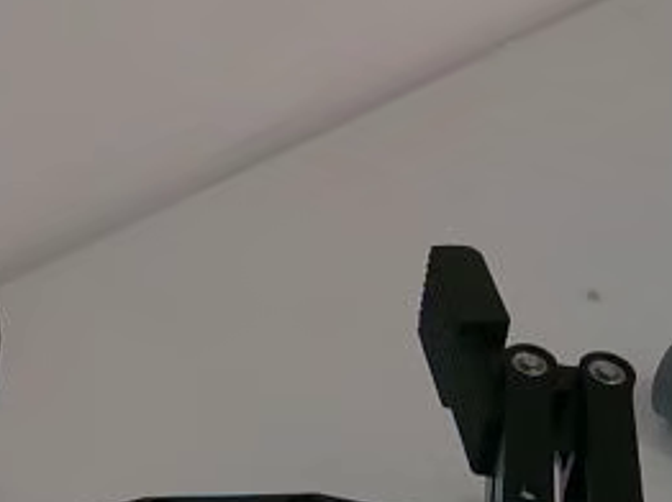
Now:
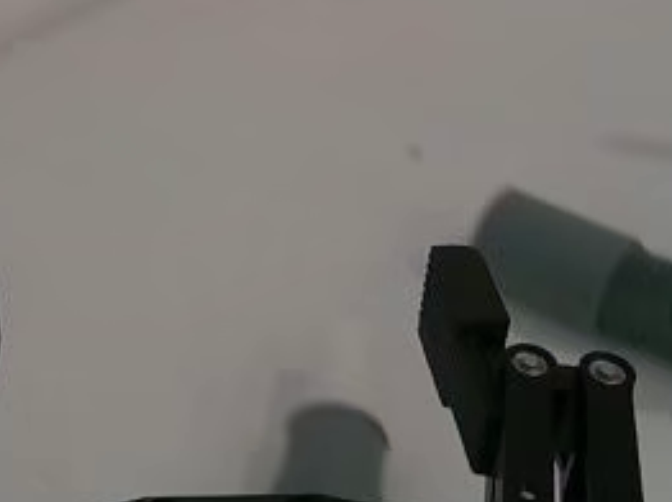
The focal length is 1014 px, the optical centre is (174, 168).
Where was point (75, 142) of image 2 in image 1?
[261, 279]
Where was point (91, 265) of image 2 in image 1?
[276, 393]
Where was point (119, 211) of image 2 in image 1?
[302, 344]
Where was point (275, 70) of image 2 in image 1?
[451, 216]
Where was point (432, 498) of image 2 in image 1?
out of view
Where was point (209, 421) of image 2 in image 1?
out of view
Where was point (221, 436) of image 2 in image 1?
out of view
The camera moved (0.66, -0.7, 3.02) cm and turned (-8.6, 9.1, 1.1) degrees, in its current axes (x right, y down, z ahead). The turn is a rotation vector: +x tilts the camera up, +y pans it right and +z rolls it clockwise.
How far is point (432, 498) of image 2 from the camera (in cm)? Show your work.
In image 1: out of view, so can't triangulate
Estimated depth ≈ 26.2 cm
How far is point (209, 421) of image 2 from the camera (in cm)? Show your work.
In image 1: out of view, so can't triangulate
Estimated depth ≈ 28.2 cm
